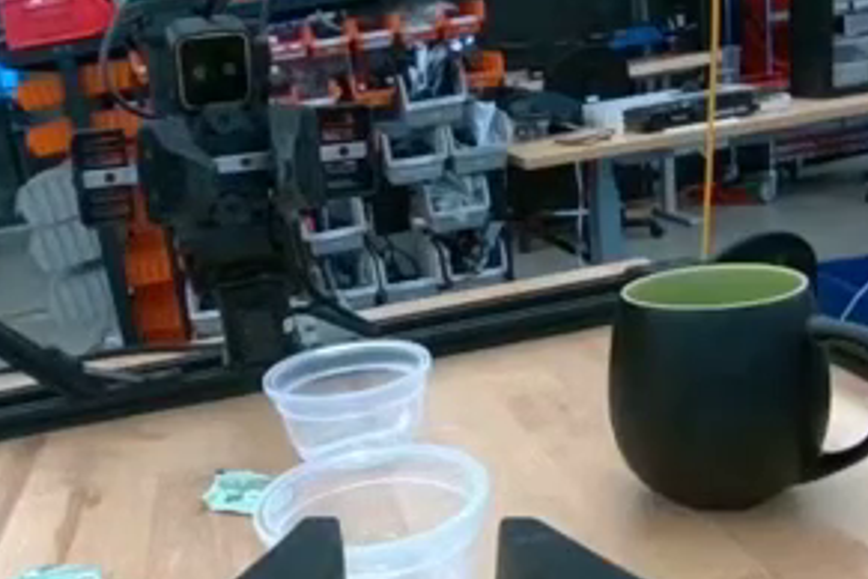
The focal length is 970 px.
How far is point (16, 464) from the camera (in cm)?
69.5
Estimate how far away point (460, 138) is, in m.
2.331
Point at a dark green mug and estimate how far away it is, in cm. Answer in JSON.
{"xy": [717, 359], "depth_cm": 43.0}
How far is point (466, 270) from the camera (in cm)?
243.3
